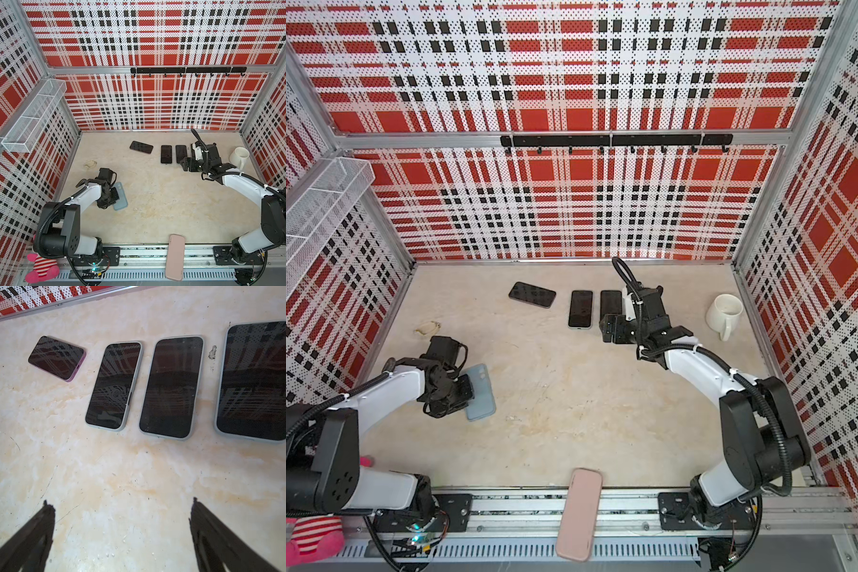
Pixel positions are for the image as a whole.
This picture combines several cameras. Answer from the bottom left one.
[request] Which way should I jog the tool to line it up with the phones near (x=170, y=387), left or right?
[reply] right
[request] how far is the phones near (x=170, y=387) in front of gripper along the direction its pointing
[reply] approx. 6.6 inches
